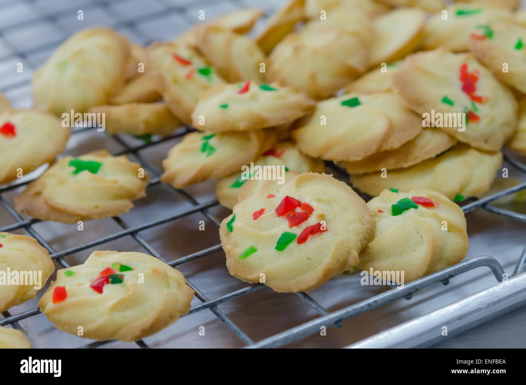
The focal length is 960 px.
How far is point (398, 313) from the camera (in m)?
0.342
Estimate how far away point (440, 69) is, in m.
0.383
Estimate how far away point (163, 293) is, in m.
0.320
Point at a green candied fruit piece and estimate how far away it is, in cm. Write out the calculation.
Location: (84, 165)
Opposite edges: (68, 164), (100, 166)
Size in pixels = sqrt((100 - 68)^2 + (166 - 164)^2) = 32 px
Actual size: about 1.3 cm
Distance = focal length * actual size / size in pixels = 960 * 1.3 / 32 = 39.0 cm
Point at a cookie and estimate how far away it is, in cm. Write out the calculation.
Location: (297, 234)
Opposite edges: (225, 254), (372, 213)
Size in pixels = sqrt((372 - 225)^2 + (254 - 213)^2) = 153 px
Actual size: about 5.2 cm
Distance = focal length * actual size / size in pixels = 960 * 5.2 / 153 = 32.6 cm
